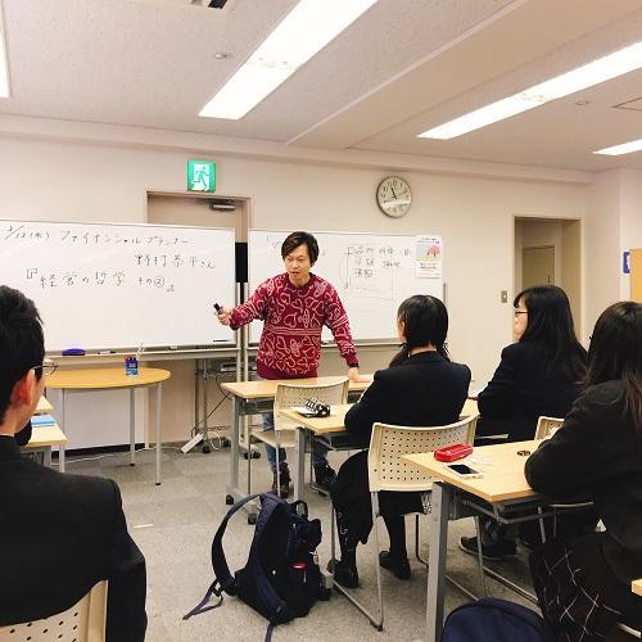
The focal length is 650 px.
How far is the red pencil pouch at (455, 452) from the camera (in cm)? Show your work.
Edges: (434, 457), (472, 448)
Actual size ~ 13.0 cm
Apparent size = sqrt((472 - 434)**2 + (457 - 448)**2) = 39 px
Distance from the camera = focal length * actual size / apparent size = 650 * 13.0 / 39 = 216.7 cm
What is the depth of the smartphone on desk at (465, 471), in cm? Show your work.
Edges: (449, 464), (480, 477)
Actual size ~ 10.2 cm
Apparent size = sqrt((480 - 449)**2 + (477 - 464)**2) = 34 px
Distance from the camera = focal length * actual size / apparent size = 650 * 10.2 / 34 = 195.0 cm
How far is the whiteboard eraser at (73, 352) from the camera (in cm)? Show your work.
Edges: (61, 352), (85, 352)
Actual size ~ 16.8 cm
Apparent size = 85 - 61 = 24 px
Distance from the camera = focal length * actual size / apparent size = 650 * 16.8 / 24 = 455.0 cm
